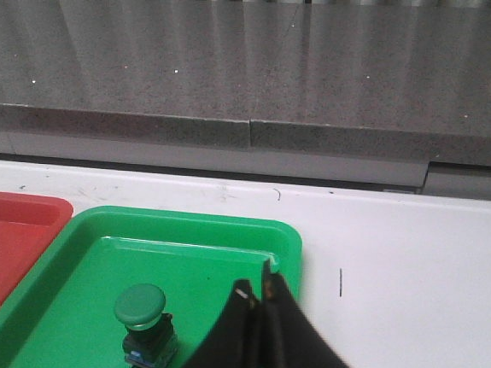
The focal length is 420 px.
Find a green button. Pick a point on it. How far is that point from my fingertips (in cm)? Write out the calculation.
Where the fingertips would meet: pixel (262, 310), depth ≈ 11.7 cm
Green button: pixel (139, 306), depth ≈ 31.5 cm
Ahead = object depth − fingertip depth = 31.5 − 11.7 = 19.8 cm
Right of the fingertips ≈ -8.7 cm
Down from the fingertips ≈ 5.1 cm
Total distance = √(ahead² + right² + down²) = √(19.8² + (-8.7)² + 5.1²) = 22.2 cm
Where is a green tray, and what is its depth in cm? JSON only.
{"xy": [52, 354], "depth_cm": 36.7}
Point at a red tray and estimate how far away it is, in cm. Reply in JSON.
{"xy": [20, 224], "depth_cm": 51.4}
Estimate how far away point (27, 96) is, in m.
0.591
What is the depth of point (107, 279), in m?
0.438
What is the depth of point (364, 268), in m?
0.449
